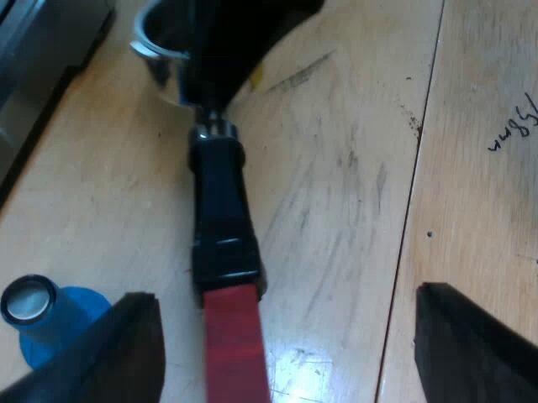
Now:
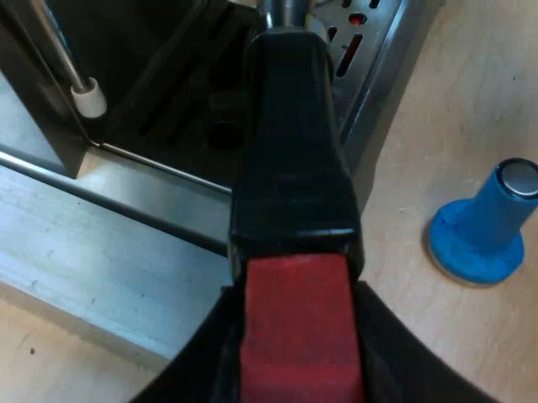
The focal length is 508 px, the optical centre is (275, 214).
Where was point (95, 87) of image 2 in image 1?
out of view
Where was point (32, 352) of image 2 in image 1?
out of view
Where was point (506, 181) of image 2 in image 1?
[10, 307]
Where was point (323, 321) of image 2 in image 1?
moved
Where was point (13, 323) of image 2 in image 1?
out of view
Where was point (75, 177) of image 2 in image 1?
out of view
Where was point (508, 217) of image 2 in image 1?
[32, 336]
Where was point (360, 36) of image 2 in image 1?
out of view
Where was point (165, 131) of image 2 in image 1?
out of view
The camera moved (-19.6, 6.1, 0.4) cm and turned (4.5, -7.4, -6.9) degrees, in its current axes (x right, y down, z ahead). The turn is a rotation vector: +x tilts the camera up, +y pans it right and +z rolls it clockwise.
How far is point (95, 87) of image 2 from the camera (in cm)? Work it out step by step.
Same point in image 1: out of view, so can't triangulate
Depth by eye ~ 22.8 cm
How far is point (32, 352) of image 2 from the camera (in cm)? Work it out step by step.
Same point in image 1: out of view, so can't triangulate
Depth by eye ~ 26.2 cm
